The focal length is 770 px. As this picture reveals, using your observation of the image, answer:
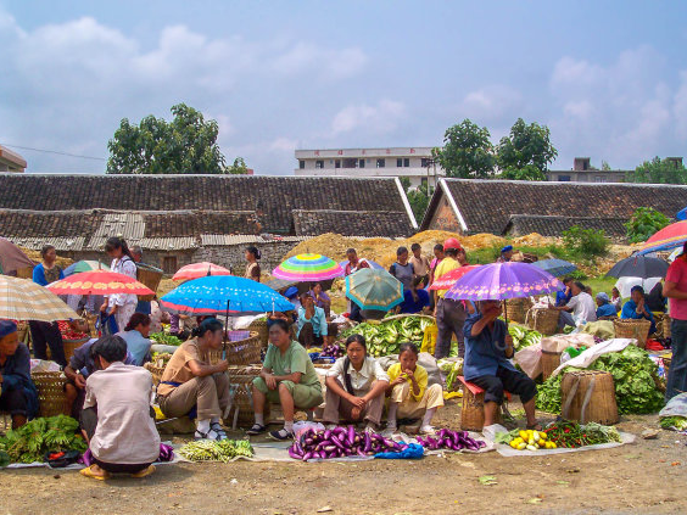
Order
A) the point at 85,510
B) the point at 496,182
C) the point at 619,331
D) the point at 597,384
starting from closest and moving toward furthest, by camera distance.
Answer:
the point at 85,510
the point at 597,384
the point at 619,331
the point at 496,182

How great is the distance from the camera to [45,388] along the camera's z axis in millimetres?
6931

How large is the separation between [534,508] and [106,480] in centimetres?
326

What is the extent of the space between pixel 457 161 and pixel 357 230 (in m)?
13.8

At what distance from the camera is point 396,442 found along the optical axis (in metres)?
6.97

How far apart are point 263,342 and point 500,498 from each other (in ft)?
24.6

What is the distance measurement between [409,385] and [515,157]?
37787 mm

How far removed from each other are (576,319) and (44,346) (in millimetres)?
9120

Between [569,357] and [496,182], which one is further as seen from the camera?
[496,182]

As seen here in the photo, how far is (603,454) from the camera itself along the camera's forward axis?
6944mm

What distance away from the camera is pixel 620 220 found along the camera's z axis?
33853 millimetres

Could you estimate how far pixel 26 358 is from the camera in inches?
270

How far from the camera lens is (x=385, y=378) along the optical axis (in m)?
7.55

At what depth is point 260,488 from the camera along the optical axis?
5951mm

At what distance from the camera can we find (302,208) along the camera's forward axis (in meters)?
36.3

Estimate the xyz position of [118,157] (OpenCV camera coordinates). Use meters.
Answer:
(-11.80, -5.24, 40.19)

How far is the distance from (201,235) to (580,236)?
13.5 m

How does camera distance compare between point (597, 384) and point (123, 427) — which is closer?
point (123, 427)

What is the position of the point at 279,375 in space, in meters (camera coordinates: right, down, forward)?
(-0.64, 1.19, 7.73)

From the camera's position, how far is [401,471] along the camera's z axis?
6.45 meters

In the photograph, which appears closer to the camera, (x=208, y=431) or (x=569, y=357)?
(x=208, y=431)

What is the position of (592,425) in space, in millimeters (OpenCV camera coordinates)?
(2400, 1620, 7453)

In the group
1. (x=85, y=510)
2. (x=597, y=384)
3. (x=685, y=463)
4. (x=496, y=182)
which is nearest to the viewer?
(x=85, y=510)
